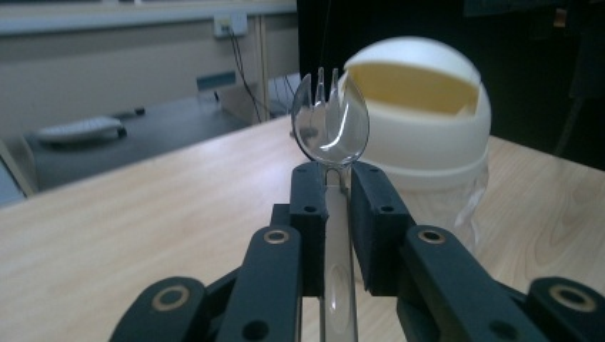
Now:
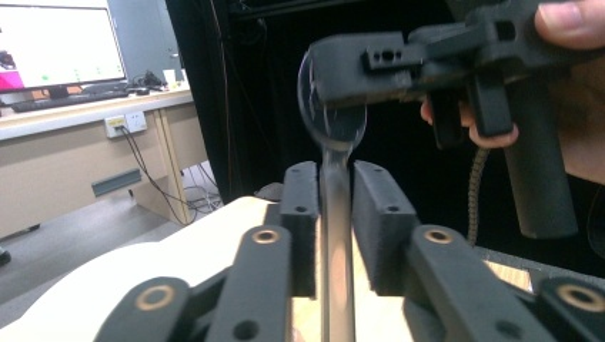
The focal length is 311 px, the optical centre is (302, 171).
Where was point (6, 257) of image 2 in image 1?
[124, 132]
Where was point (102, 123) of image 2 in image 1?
[211, 21]
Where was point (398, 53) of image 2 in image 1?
moved
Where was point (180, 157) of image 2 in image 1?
[270, 66]
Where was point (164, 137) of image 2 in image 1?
[260, 44]
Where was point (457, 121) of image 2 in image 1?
moved
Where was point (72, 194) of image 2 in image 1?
[180, 84]
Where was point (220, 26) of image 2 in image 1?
out of view
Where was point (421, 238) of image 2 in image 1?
on the gripper
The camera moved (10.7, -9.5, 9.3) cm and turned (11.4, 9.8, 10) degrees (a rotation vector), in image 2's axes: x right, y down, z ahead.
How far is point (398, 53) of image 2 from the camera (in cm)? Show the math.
Match in image 1: it moved, so can't triangulate
Depth ≈ 12.9 cm
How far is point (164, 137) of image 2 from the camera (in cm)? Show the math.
Match in image 1: (260, 44)
Lens distortion: small
Corrected for the turn = (260, 44) rotated by (-11.4, -9.8, -10) degrees = (192, 121)
Disparity in x = 192 - 164 = 28 px
Pixels from centre = 192 - 302 = -110 px
Depth = (focal length * move right - pixels from centre * move ahead) / disparity = (311 * 10.7 - (-110) * 9.3) / 28 = (3327.7 - (-1023)) / 28 = 4350.7 / 28 = 155.4 cm
